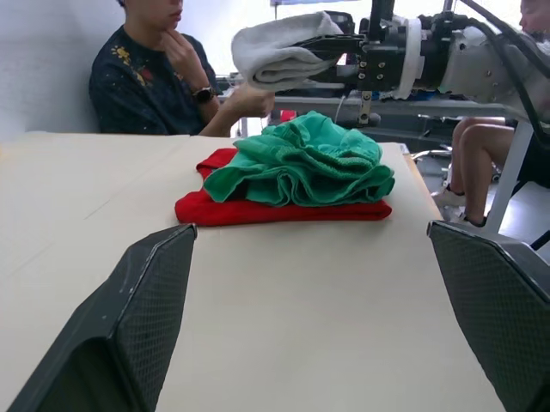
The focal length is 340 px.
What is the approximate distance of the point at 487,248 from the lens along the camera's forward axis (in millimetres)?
74

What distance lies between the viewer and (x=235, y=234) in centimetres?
32.8

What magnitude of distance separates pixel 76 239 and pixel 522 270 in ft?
1.168

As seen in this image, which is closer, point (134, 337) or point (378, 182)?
point (134, 337)

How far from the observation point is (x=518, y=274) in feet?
0.213

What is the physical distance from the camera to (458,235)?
83 millimetres

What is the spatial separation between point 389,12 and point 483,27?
0.245 feet

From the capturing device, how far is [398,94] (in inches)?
12.17

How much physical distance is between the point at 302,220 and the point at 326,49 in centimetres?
16.3

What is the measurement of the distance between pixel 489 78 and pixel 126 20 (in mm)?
887

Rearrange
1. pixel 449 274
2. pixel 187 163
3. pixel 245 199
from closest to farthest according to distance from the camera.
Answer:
pixel 449 274, pixel 245 199, pixel 187 163

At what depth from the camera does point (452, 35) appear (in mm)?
279

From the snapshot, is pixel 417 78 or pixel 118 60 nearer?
pixel 417 78

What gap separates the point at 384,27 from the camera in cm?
28.3

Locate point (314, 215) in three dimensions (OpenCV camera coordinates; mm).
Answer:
(40, 12, 351)

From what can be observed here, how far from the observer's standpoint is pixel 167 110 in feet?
2.955

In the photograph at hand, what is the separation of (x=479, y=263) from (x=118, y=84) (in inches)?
36.58

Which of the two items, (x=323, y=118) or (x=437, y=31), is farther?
(x=323, y=118)

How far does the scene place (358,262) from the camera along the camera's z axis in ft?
0.936

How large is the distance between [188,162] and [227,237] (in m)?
0.252

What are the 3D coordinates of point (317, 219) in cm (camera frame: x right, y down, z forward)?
(4.4, 1.5, 35.1)

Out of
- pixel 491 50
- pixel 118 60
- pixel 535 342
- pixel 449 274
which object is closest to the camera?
pixel 535 342

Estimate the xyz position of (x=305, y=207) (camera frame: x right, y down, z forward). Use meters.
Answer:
(0.032, 0.003, 0.356)
